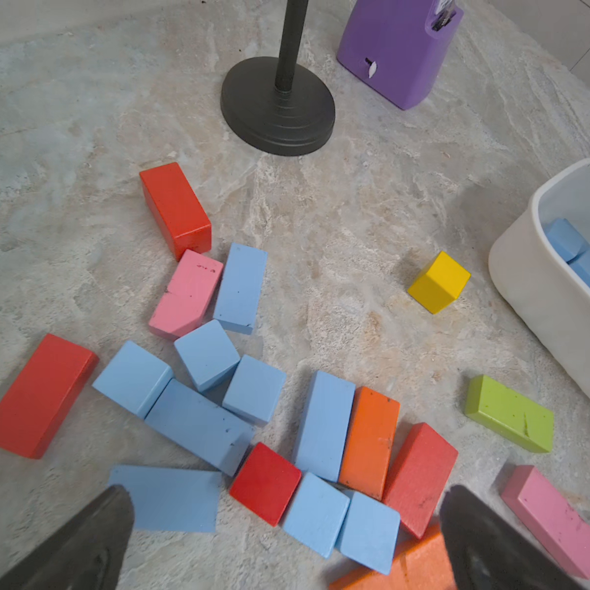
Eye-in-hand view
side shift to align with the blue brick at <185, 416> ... left by 59 mm
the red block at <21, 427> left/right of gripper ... left
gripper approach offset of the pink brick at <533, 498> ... 76 mm
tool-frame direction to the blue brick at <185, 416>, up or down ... down
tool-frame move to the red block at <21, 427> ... left by 139 mm, down by 41 mm, forward by 65 mm
